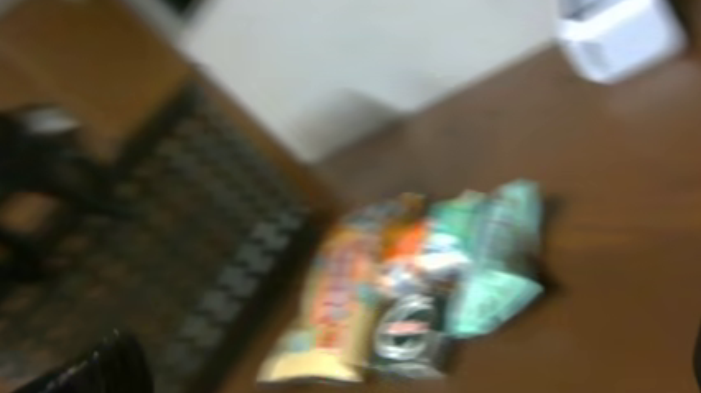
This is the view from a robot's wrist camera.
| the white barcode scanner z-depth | 45.1 cm |
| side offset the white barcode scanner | 17.2 cm to the right |
